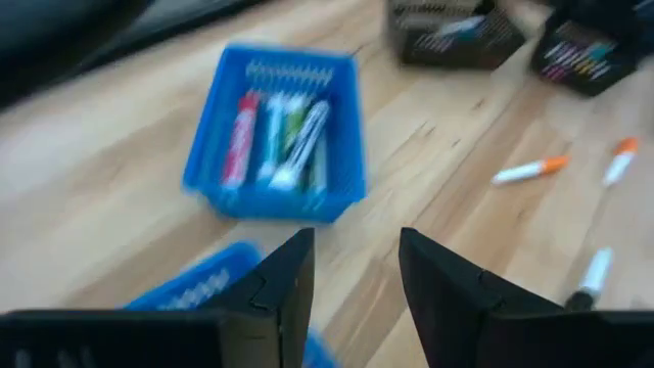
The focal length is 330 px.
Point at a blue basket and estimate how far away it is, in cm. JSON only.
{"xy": [262, 70], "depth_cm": 29.7}
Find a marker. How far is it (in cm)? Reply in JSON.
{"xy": [546, 167], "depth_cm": 31.5}
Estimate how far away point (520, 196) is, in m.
0.300
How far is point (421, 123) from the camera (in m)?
0.340
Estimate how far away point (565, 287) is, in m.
0.253
